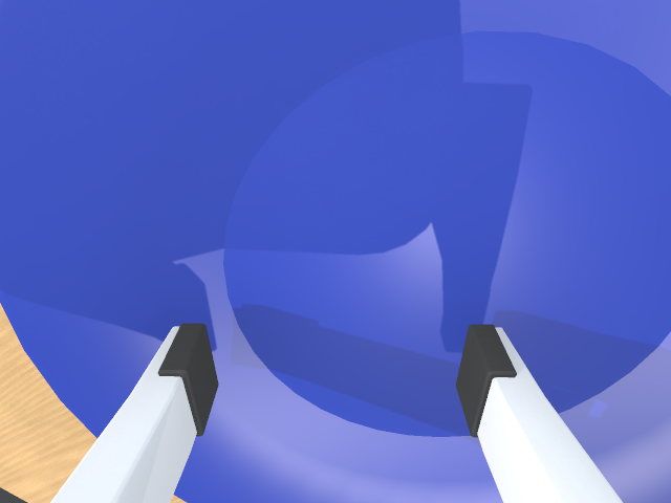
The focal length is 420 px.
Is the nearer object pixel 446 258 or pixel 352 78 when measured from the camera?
pixel 352 78

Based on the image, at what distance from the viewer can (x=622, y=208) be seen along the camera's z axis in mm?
100

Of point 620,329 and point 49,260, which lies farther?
point 620,329

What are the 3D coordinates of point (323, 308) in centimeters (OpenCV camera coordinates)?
(-0.3, 1.7, 12.1)

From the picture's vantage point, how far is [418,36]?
0.08m

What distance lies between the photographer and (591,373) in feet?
0.42

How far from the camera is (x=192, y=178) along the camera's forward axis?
3.87 inches

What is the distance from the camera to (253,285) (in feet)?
0.39

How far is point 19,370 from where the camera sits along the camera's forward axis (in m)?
0.15

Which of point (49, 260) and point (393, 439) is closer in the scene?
point (49, 260)

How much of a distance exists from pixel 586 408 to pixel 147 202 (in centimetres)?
14.5

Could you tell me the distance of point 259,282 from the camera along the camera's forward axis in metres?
0.12

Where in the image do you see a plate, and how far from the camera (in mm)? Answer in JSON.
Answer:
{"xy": [346, 226], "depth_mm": 107}

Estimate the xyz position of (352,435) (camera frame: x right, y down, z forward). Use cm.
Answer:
(0.6, 6.5, 14.7)

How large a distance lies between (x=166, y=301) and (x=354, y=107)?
0.07 metres

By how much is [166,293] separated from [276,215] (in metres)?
0.04

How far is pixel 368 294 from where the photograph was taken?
0.385ft

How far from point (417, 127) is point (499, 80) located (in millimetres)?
19
